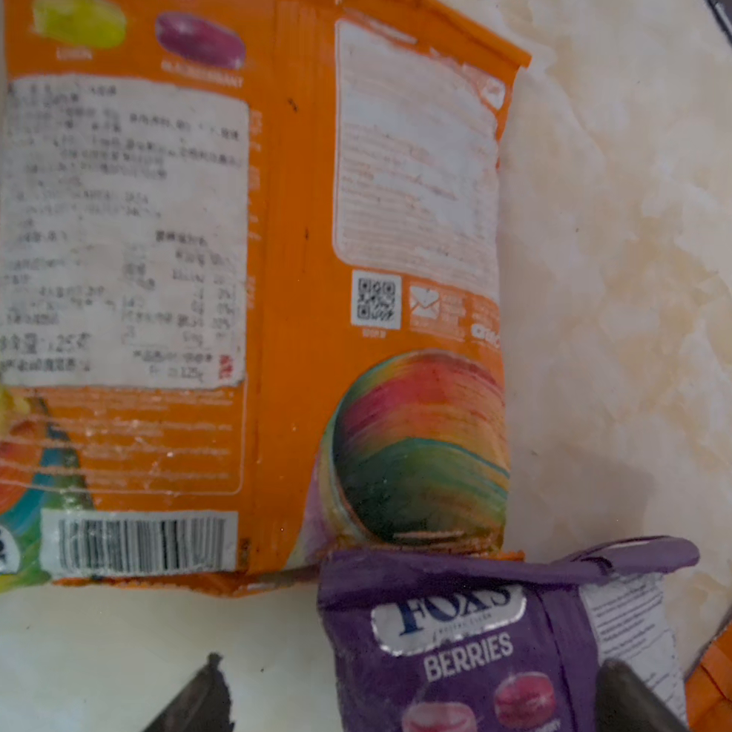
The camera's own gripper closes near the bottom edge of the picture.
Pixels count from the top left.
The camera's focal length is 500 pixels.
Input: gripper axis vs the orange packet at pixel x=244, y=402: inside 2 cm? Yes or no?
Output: No
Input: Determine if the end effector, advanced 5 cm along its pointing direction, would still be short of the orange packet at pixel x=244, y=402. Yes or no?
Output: No
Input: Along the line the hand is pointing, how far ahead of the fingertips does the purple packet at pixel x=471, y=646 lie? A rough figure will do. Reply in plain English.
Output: Counting only the direction the gripper points, the purple packet at pixel x=471, y=646 is ahead of the jaw tips by 0.02 m.
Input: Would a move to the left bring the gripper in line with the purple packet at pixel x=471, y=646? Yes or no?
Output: No
